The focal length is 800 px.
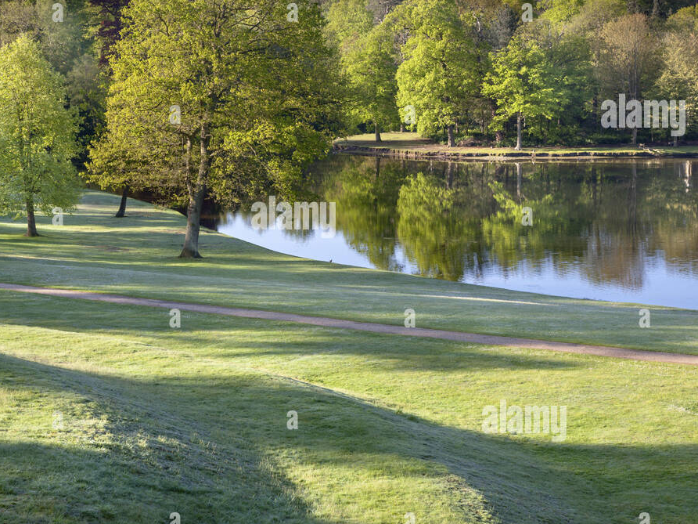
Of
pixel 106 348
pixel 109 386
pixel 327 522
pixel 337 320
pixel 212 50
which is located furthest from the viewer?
pixel 212 50

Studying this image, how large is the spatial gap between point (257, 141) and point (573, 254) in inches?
726

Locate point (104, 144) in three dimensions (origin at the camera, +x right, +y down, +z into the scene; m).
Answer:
(-11.14, -5.35, 35.73)

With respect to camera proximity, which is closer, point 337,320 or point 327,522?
point 327,522

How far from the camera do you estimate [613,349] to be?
18.3m

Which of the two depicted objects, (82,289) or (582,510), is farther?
(82,289)

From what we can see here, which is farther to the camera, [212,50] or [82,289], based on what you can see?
[212,50]

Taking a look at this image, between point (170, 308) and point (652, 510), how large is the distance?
13.7 m

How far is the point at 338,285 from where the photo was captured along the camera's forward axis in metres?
30.4

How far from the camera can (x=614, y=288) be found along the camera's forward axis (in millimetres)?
34659

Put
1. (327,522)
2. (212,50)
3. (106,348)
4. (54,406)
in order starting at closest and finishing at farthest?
(327,522) → (54,406) → (106,348) → (212,50)

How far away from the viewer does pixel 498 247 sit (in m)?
44.5

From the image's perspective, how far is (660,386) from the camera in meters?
15.4

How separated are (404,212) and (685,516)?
47.1m

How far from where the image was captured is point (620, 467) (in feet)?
38.8

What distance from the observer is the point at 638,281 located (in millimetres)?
35980

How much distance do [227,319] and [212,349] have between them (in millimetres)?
3027

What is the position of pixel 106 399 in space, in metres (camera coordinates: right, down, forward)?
(-3.44, 1.94, 11.13)

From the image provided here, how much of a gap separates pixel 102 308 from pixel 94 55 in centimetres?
6408

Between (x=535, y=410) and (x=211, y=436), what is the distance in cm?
603

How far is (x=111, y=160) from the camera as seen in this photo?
36.5 meters

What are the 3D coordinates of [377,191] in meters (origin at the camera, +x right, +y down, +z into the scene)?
(2.37, -5.92, 67.46)

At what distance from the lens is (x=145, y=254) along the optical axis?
38125 mm
